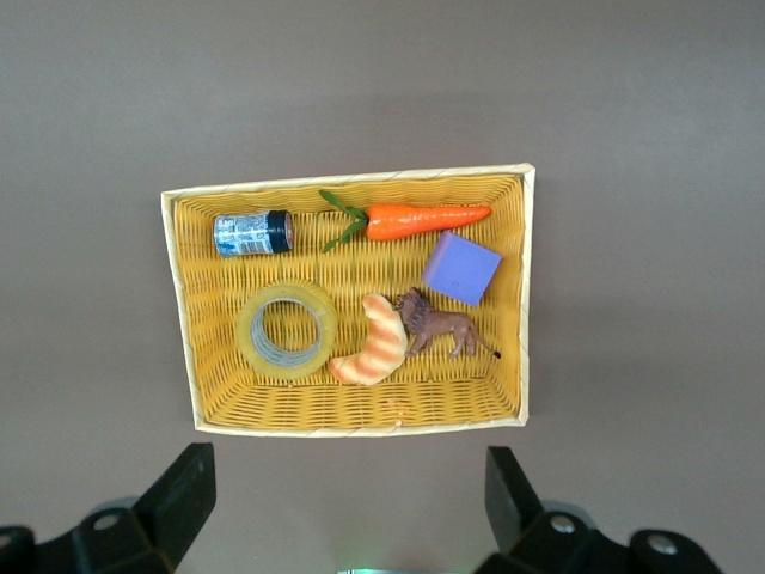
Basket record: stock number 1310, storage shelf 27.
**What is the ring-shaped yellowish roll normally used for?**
Sticking or sealing things

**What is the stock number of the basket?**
1310

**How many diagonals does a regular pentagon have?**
Five

**In gripper-forward terms, how far away is the croissant @ (372, 343) from the tips (m)? A rough figure will do.**
I'd say 0.38 metres.

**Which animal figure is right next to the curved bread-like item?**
A lion

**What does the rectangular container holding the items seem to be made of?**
It seems to be made of woven wicker or a similar woven material.

**You're trying to reach the tape @ (286, 333). Move left or right?**
Confirmed: left.

